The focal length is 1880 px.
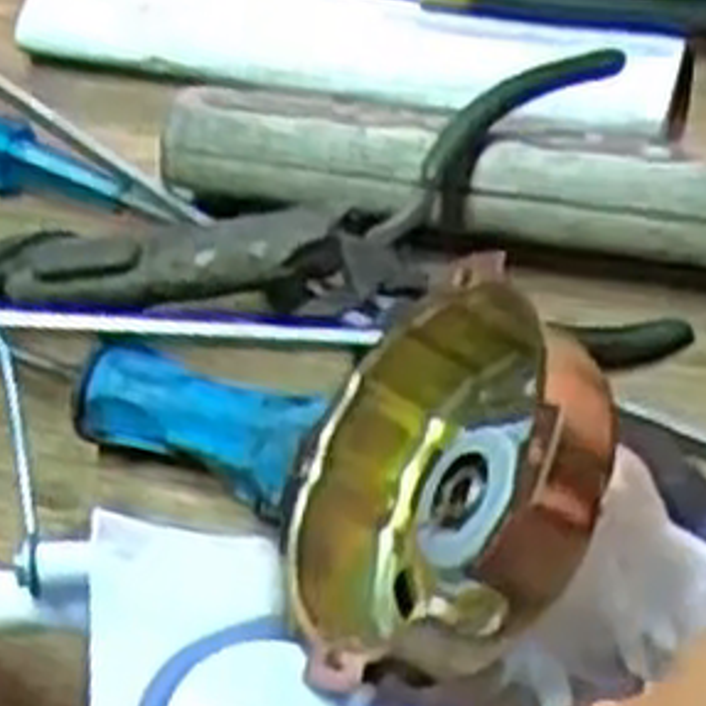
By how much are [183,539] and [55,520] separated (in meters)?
0.09

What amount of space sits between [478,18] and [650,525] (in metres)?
0.24

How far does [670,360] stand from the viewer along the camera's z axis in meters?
0.51

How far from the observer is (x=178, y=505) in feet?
1.62

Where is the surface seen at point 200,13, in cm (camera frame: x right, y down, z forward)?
(-5.0, -11.0, 60.7)

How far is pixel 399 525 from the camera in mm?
437

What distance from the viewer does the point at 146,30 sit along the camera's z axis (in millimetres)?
601

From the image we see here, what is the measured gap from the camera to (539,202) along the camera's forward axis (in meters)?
0.51

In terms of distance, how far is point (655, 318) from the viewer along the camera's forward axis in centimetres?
53.3

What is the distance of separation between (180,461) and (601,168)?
5.42 inches

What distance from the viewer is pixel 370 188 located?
1.708 ft

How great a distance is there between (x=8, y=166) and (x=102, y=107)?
0.164 feet

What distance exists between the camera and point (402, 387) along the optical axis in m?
0.44

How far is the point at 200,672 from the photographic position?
1.270 ft

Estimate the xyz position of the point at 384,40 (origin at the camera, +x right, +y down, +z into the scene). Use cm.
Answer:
(1.0, -9.9, 59.3)

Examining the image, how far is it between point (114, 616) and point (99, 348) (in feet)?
0.35

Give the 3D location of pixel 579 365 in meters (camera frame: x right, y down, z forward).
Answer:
(0.047, 0.002, 0.394)
